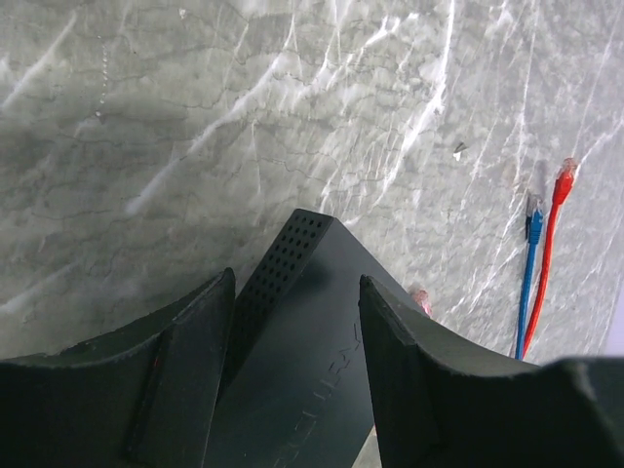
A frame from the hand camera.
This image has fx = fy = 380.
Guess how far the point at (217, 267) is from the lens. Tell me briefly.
Somewhere near 0.150 metres.
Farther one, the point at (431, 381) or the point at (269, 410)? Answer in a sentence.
I'd go with the point at (269, 410).
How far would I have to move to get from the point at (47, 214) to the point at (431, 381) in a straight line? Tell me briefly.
Approximately 0.112 metres.
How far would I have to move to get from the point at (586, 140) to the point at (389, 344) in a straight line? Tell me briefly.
~0.413 metres
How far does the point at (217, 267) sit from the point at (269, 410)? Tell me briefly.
About 0.059 metres.
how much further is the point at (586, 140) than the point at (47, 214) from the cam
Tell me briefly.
Close to 0.277 metres.
